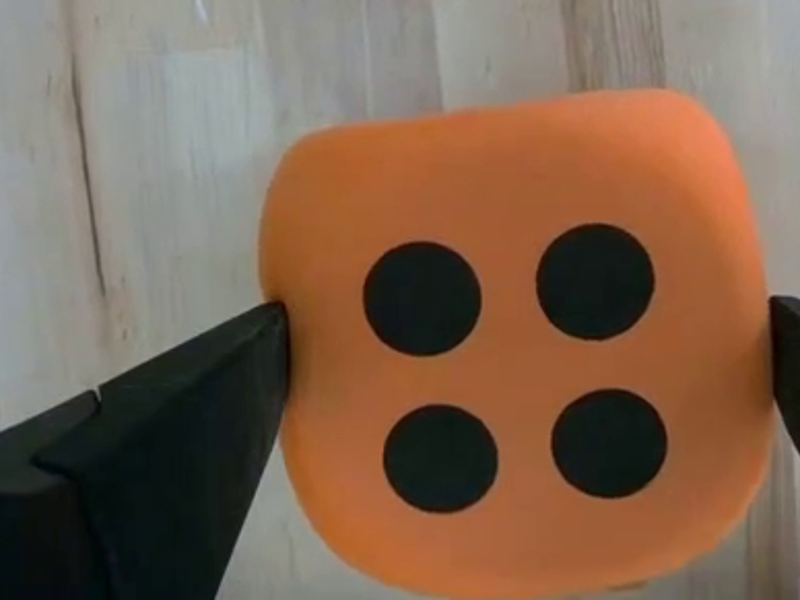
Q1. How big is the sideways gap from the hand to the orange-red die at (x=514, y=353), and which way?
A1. left: 0.6cm

